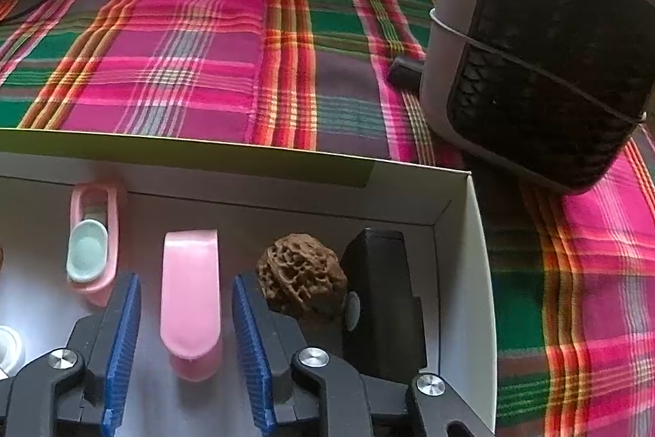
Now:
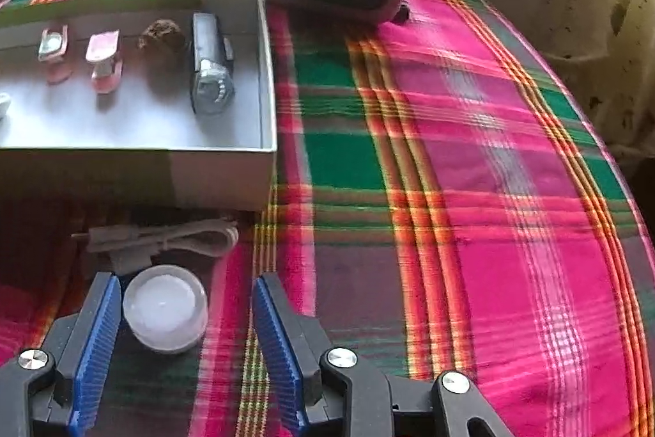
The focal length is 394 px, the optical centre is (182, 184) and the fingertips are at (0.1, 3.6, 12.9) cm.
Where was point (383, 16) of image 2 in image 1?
[580, 190]
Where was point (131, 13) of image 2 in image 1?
[234, 176]
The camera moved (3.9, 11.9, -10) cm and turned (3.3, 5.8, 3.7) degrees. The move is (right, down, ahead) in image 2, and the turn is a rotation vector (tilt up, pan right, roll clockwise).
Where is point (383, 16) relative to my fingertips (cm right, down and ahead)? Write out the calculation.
In image 1: (580, 190)
Lens distortion: too large to triangulate
Depth by eye ≈ 23.9 cm
Right of the camera ≈ 14.5 cm
Down from the camera ≈ -12.1 cm
Offset = (right, down, depth) - fingertips = (14.5, -12.1, 23.9) - (0.1, 3.6, 12.9) = (14.4, -15.7, 11.0) cm
If I closed now, would that point be between the fingertips? no
